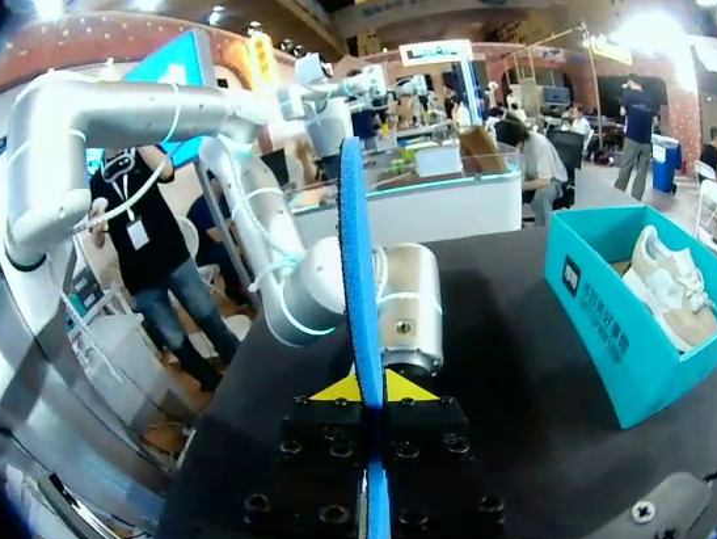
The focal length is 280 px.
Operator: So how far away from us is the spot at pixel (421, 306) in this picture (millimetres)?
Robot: 329 mm.
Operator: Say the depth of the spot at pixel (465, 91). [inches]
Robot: 77.5 in.
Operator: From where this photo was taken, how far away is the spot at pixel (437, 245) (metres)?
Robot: 0.699 m.
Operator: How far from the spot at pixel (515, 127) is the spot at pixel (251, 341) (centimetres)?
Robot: 187.5 cm.
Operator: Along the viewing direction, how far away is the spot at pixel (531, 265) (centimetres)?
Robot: 52.2 cm.
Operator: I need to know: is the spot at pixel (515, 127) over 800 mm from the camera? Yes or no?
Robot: Yes.
